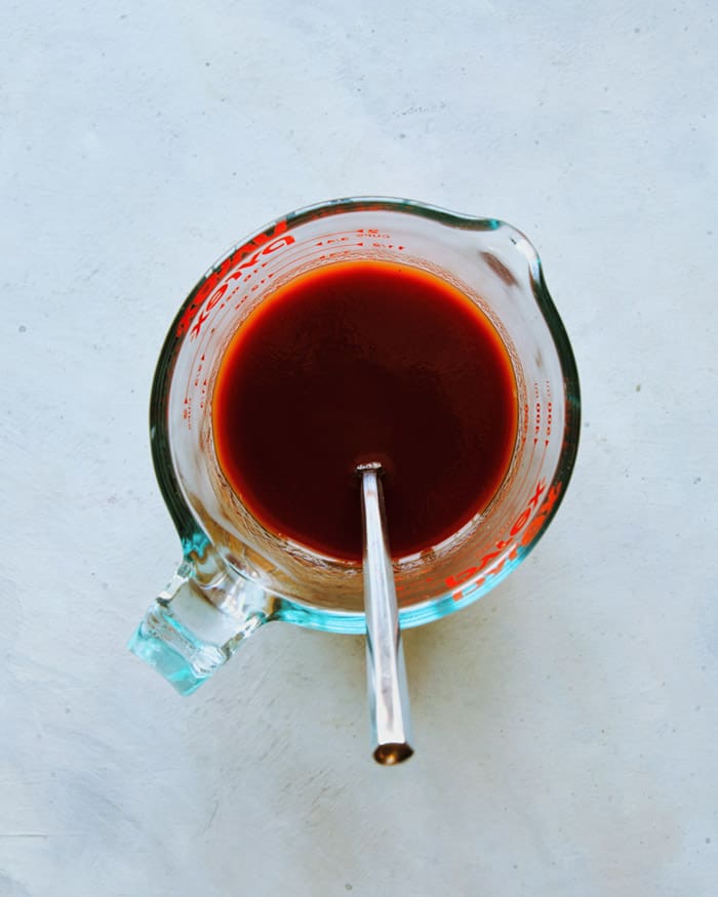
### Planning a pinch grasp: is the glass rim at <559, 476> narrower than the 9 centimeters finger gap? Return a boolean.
false

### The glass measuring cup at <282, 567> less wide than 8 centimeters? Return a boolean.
false

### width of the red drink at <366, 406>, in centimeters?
about 11.0 centimeters

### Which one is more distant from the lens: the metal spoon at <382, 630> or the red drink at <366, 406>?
the red drink

